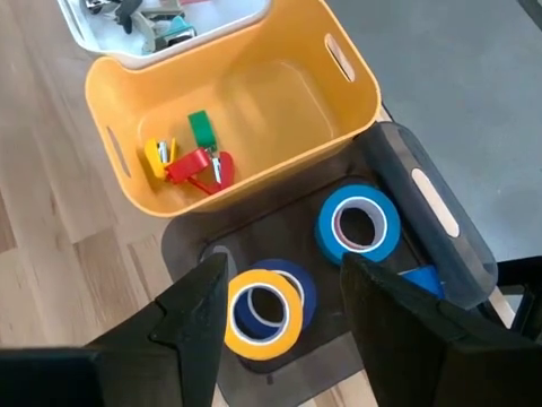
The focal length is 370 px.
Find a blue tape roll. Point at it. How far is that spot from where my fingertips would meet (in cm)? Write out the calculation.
Where the fingertips would meet: pixel (290, 264), depth ≈ 10.9 cm
Blue tape roll: pixel (359, 197), depth ≈ 28.0 cm
Ahead = object depth − fingertip depth = 28.0 − 10.9 = 17.1 cm
Right of the fingertips ≈ 7.0 cm
Down from the fingertips ≈ -2.2 cm
Distance = √(ahead² + right² + down²) = √(17.1² + 7.0² + (-2.2)²) = 18.6 cm
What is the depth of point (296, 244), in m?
0.32
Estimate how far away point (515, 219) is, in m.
1.23
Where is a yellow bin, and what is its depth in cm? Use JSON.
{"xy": [279, 80], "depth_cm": 36.1}
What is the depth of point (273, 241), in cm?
32.2
